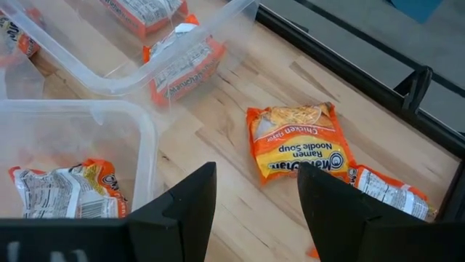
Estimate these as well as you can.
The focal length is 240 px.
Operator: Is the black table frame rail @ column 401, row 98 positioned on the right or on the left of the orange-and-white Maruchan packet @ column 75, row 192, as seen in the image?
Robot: right
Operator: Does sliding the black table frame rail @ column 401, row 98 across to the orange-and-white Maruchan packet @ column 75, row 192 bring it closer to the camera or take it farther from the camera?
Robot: closer
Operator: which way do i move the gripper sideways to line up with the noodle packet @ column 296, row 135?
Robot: right
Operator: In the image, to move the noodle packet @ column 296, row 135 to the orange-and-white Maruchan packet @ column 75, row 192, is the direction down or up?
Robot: down
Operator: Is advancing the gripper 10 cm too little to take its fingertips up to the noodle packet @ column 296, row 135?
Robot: yes
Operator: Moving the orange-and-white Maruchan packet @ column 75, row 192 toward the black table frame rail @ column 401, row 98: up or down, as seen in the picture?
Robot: up
